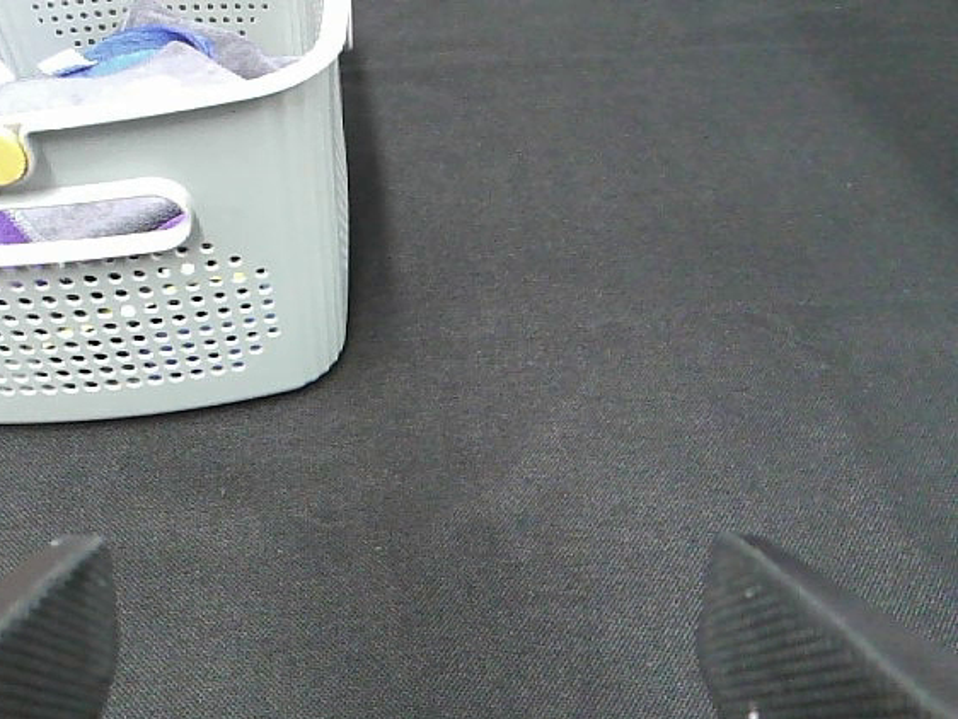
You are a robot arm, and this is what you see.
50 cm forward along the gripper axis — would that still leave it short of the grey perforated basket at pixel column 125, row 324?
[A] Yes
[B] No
B
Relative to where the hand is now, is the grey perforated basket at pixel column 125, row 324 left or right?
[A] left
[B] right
A
